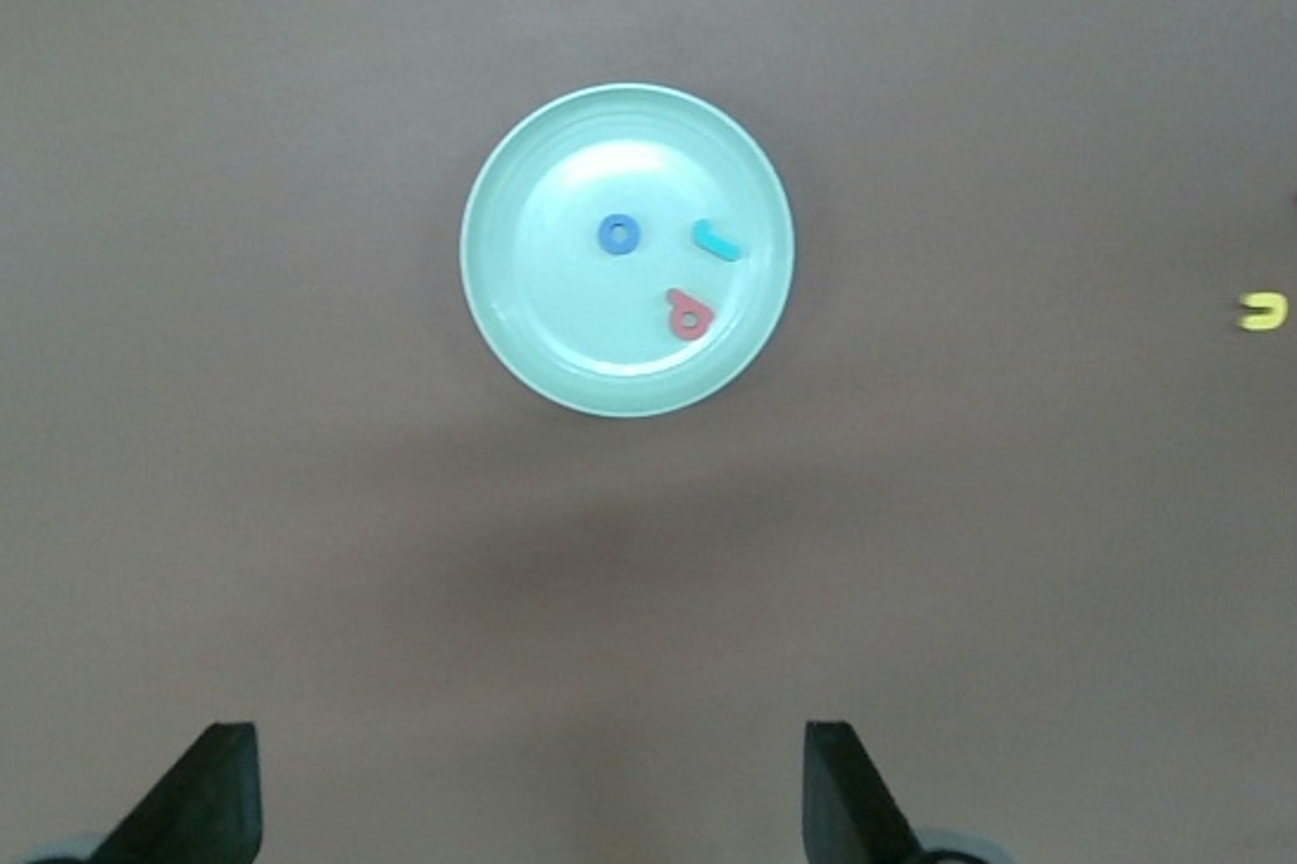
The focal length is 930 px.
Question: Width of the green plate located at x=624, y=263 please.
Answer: 197 millimeters

